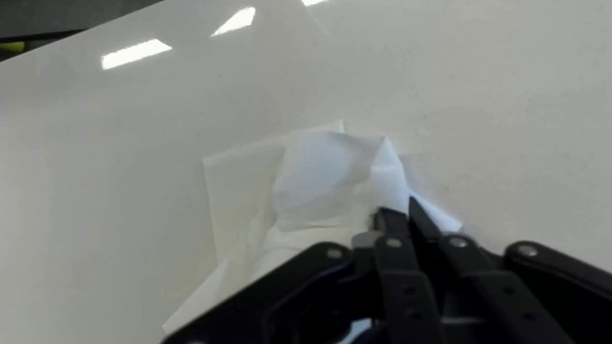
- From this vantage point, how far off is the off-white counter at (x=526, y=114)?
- 156 millimeters
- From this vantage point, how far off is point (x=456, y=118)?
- 168 millimeters
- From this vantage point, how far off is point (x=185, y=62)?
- 232 millimeters
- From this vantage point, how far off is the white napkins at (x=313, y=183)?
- 188 millimeters
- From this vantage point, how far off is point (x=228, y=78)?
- 219 millimeters
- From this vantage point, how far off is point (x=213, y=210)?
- 221 millimeters
